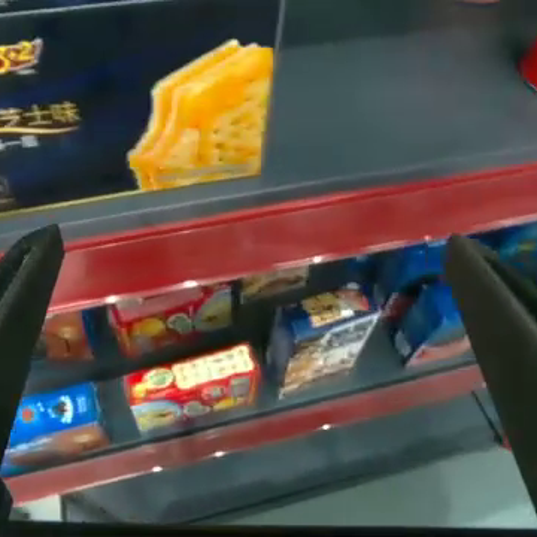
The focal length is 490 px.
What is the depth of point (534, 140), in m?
0.257
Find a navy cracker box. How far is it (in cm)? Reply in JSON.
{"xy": [88, 99], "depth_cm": 17.3}
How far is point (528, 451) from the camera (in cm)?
9.2
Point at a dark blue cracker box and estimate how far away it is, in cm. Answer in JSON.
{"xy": [324, 325], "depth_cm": 42.4}
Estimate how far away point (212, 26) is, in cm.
16.1
